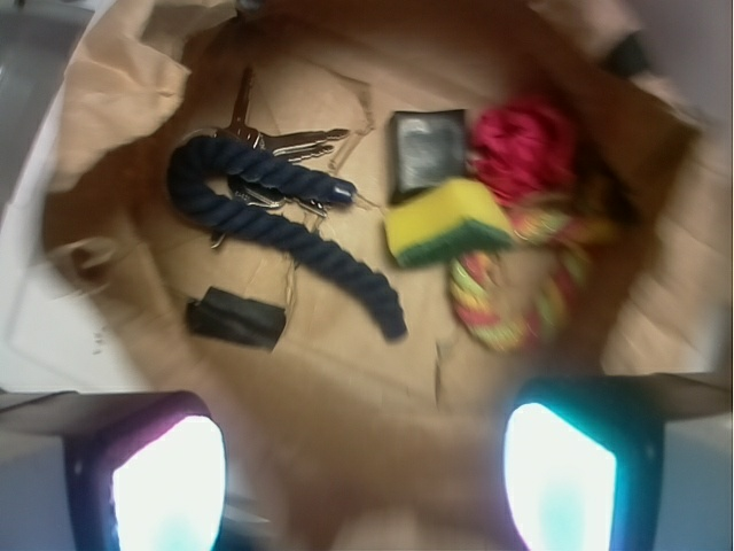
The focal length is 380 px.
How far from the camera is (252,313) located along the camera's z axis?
0.673 feet

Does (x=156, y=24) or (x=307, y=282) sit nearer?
(x=156, y=24)

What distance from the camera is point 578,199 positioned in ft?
0.643

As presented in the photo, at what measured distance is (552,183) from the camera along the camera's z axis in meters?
0.194

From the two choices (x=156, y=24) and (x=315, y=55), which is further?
(x=315, y=55)

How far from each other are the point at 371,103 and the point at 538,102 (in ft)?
0.284

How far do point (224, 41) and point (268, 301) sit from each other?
0.140 m

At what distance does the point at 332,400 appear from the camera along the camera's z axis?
8.37 inches

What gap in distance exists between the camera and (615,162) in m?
0.179

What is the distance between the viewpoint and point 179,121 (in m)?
0.192

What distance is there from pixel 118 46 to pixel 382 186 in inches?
5.39

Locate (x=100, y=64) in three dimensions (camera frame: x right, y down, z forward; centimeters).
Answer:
(-8.5, -7.4, 12.1)

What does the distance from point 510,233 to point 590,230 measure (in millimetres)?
49

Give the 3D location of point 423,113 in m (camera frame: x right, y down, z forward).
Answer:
(0.039, -0.088, 0.195)

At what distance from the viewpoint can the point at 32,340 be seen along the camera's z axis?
0.213 metres

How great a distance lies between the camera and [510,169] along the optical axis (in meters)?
0.192

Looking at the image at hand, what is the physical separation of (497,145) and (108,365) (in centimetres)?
25.1

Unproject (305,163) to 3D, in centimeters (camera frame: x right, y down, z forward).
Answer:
(-2.4, -6.5, 20.8)

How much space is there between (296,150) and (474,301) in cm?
12.7

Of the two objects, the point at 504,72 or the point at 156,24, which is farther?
the point at 504,72

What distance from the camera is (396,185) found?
0.200 m
